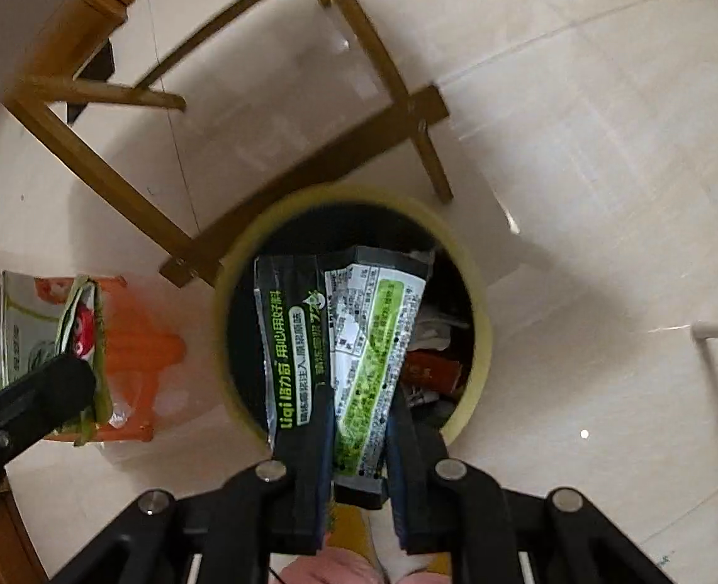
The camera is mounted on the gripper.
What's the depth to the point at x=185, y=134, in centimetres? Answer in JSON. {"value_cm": 68.4}
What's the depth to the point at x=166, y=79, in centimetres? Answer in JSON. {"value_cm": 73.5}
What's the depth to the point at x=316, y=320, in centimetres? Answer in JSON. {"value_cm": 11.5}
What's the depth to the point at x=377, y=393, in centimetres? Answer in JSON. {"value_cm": 10.6}
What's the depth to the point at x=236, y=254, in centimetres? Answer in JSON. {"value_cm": 31.4}
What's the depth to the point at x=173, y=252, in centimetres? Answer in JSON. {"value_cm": 44.8}
